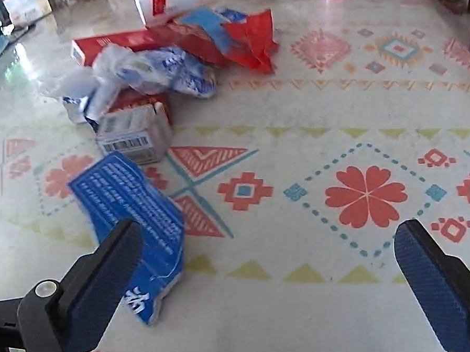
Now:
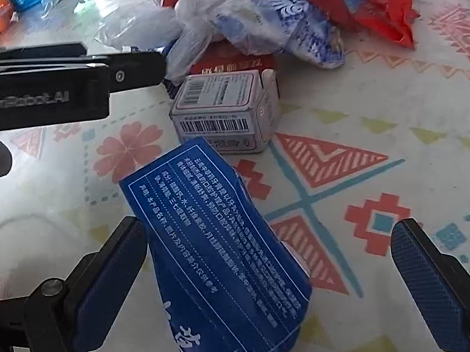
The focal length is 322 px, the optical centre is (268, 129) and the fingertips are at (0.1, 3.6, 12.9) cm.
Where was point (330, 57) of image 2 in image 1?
[205, 89]
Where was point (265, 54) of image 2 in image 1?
[158, 93]
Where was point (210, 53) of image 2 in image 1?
[121, 97]
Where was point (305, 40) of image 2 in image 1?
[185, 79]
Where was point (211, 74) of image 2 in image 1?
[121, 111]
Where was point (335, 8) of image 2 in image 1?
[208, 52]
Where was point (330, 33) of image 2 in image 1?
[204, 71]
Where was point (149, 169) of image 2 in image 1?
[85, 174]
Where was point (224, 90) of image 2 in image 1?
[130, 120]
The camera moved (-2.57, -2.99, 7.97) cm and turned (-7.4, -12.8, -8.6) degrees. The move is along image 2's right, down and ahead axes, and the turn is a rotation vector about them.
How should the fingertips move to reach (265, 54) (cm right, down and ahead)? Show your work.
In image 1: (158, 93)
Lens distortion: too large to triangulate
Depth ≈ 20.8 cm
Right of the camera = (x - centre x) · depth / focal length = (265 - 268) · 20.8 / 322 = -0.2 cm
Down from the camera = (y - centre y) · depth / focal length = (54 - 129) · 20.8 / 322 = -4.8 cm
From the fingertips = (right, down, depth) - fingertips = (-0.2, -4.8, 20.8) - (0.1, 3.6, 12.9) = (-0.3, -8.4, 7.9) cm
If I closed now, would that point be between the fingertips? no
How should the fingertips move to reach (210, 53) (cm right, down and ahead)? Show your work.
In image 1: (121, 97)
Lens distortion: too large to triangulate
Depth ≈ 22.3 cm
Right of the camera ≈ -4.2 cm
Down from the camera ≈ -5.4 cm
From the fingertips = (right, down, depth) - fingertips = (-4.2, -5.4, 22.3) - (0.1, 3.6, 12.9) = (-4.3, -9.0, 9.4) cm
If I closed now, would that point be between the fingertips? no
